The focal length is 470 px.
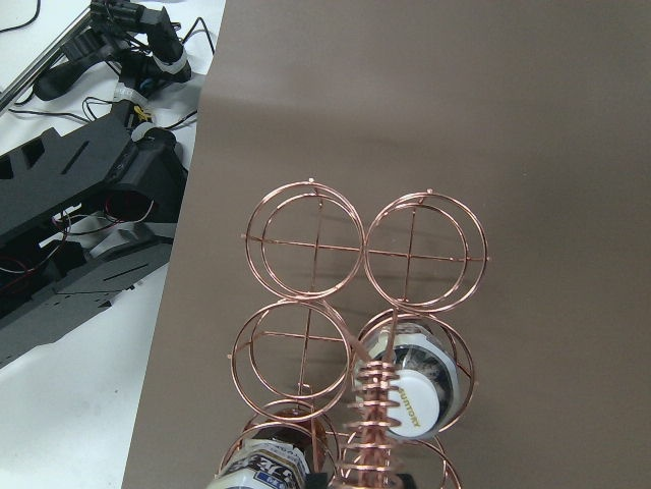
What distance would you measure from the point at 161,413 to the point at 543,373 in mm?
397

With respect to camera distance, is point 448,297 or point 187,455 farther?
point 187,455

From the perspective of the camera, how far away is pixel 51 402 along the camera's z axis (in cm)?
65.8

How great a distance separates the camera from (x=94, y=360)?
0.651 metres

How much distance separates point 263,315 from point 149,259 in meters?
0.166

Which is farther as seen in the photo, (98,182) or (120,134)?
(120,134)

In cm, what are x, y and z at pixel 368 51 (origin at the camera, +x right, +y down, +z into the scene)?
(4.5, -20.8, 50.4)

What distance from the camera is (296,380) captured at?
0.492 metres

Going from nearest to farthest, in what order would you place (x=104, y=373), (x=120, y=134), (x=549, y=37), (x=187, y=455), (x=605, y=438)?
(x=605, y=438) → (x=549, y=37) → (x=187, y=455) → (x=120, y=134) → (x=104, y=373)

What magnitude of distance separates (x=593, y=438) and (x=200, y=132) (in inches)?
19.83

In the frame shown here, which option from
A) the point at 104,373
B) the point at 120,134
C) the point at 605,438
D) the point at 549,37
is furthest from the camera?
the point at 104,373

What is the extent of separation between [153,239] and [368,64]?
11.88 inches

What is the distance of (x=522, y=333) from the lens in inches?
18.06

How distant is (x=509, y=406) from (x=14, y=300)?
579 millimetres

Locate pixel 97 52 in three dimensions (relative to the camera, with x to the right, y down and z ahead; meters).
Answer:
(-0.291, -0.248, 0.601)

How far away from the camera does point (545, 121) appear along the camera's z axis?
46.9 cm

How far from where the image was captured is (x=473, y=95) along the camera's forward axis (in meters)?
0.482

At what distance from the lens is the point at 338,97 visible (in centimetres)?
50.6

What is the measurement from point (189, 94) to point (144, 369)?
378 millimetres

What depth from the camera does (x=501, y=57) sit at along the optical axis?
1.576ft

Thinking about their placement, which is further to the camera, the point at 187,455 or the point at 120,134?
the point at 120,134

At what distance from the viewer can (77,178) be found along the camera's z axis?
51.2 centimetres

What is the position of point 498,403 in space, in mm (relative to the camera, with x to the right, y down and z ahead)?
(167, 151, 457)
